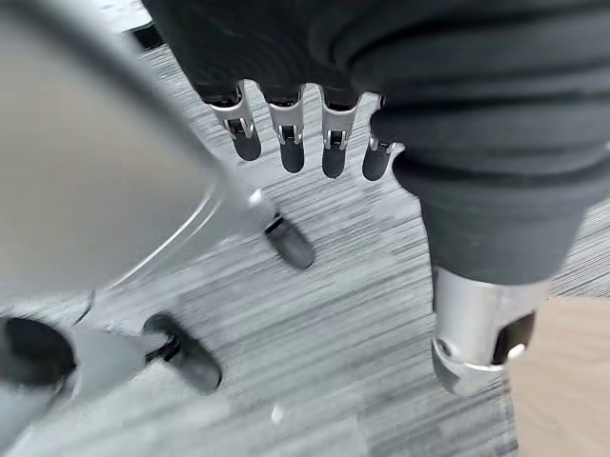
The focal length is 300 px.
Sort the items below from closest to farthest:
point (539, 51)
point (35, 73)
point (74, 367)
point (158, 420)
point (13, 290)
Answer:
point (539, 51) < point (35, 73) < point (13, 290) < point (74, 367) < point (158, 420)

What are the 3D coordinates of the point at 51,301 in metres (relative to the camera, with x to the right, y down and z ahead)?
(-0.500, 0.109, 0.576)

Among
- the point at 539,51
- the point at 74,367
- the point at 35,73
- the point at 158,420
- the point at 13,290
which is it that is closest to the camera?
the point at 539,51

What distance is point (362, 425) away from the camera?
0.543m

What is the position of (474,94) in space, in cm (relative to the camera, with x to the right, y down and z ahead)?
(3.5, -3.3, 6.5)

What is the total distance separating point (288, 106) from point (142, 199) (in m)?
0.106

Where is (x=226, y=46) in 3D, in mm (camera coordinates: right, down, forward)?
(-20, -47, 70)

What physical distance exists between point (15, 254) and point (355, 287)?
0.491m

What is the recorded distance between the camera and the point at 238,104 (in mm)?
117

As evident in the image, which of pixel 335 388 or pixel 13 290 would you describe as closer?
pixel 13 290

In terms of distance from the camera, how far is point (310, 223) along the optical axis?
23.50 inches

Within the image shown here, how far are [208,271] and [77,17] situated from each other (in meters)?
0.516

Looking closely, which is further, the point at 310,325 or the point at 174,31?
the point at 310,325

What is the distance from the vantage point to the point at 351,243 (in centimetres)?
58.9

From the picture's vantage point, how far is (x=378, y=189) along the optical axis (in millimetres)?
605

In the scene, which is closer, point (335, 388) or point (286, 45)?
point (286, 45)

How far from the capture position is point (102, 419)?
0.544 metres

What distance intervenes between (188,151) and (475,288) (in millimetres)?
166

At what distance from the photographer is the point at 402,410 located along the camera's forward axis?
1.783 ft

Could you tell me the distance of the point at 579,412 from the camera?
0.336 m

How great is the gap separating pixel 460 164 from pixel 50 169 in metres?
0.158

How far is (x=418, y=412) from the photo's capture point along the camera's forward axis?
54.2cm

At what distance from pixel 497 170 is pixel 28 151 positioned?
6.45 inches
